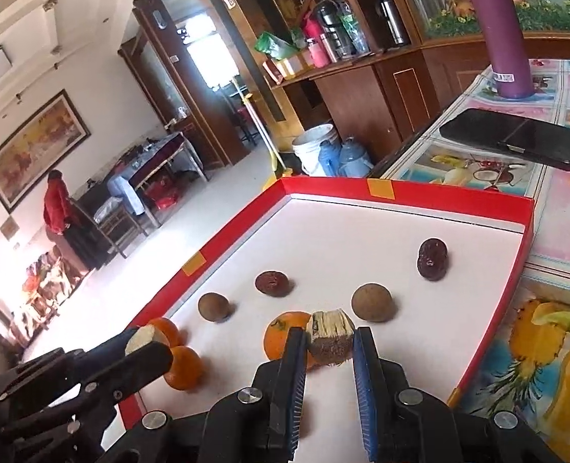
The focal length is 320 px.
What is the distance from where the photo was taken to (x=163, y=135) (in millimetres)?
4718

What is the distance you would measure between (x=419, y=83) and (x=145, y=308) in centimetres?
145.9

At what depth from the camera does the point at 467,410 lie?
11.5cm

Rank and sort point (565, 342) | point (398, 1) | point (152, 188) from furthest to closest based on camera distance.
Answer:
point (152, 188)
point (398, 1)
point (565, 342)

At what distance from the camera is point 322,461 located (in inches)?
4.74

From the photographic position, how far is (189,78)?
10.720 ft

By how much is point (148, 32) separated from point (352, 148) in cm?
311.1

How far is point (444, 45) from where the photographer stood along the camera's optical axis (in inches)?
41.08

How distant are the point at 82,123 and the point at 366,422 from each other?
529.5cm

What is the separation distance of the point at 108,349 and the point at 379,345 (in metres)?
0.157

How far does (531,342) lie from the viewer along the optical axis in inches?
4.77

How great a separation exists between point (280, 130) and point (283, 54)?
2.221ft

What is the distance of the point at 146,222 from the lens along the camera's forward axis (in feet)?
11.635

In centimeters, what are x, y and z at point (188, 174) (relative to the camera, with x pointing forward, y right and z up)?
(418.2, -135.2, 79.9)

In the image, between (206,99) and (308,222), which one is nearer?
(308,222)

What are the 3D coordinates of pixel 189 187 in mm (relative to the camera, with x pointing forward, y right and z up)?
(4036, -1282, 598)

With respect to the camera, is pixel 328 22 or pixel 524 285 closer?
pixel 524 285

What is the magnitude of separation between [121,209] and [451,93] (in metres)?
3.348

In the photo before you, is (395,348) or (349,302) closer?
(395,348)

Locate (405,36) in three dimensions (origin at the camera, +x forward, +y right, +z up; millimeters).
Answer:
(1240, 546, 971)

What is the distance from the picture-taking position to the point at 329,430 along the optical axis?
132mm

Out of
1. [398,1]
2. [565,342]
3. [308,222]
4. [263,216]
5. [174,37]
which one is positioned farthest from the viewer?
[174,37]

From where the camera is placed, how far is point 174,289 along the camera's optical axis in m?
0.294
